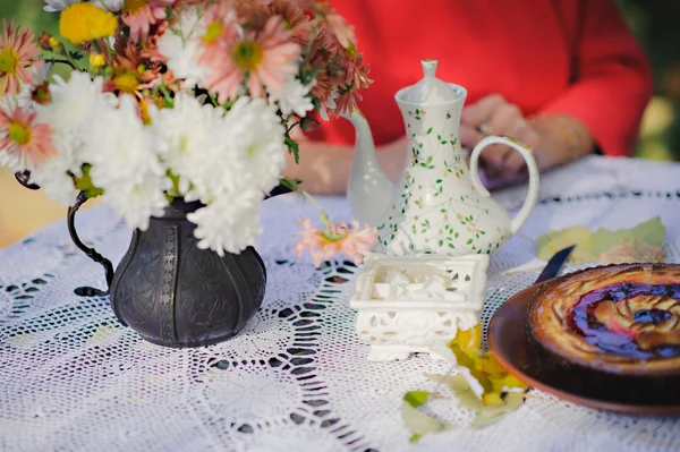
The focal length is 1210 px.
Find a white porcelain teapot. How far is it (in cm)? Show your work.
Position in the image: (433, 180)
Edge pixels: (397, 94), (472, 253)
Size in pixels = sqrt((472 - 397)^2 + (253 - 94)^2) = 176 px
True size: about 20.9 cm
Distance = focal length * true size / size in pixels = 1210 * 20.9 / 176 = 143.7 cm
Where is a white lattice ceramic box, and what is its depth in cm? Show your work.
Position in the image: (417, 301)
Edge pixels: (356, 323), (485, 278)
Size in pixels = sqrt((485 - 356)^2 + (323 - 278)^2) = 137 px
True size: about 14.7 cm
Distance = focal length * true size / size in pixels = 1210 * 14.7 / 137 = 129.8 cm
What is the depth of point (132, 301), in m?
1.329
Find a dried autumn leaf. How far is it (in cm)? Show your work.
Position in the image: (606, 244)
Edge pixels: (536, 246), (664, 239)
Size in pixels = sqrt((664 - 536)^2 + (246 - 239)^2) = 128 px
True size: about 16.5 cm
Distance = focal length * true size / size in pixels = 1210 * 16.5 / 128 = 156.0 cm
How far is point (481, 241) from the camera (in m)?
1.440
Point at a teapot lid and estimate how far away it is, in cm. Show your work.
Position in the image: (431, 87)
Edge pixels: (408, 88), (461, 93)
Size in pixels = sqrt((461 - 408)^2 + (93 - 88)^2) = 53 px
True size: about 6.3 cm
Distance = focal length * true size / size in pixels = 1210 * 6.3 / 53 = 143.8 cm
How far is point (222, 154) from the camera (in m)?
1.156
